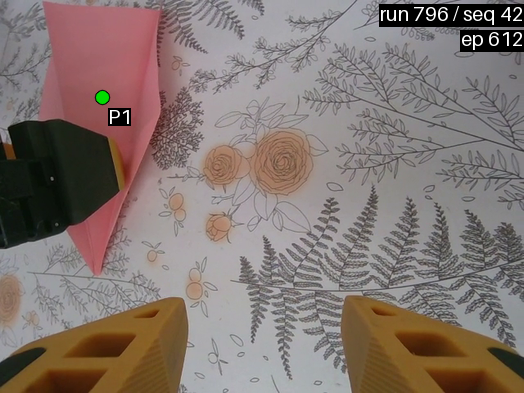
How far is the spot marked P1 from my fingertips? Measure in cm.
22.0 cm

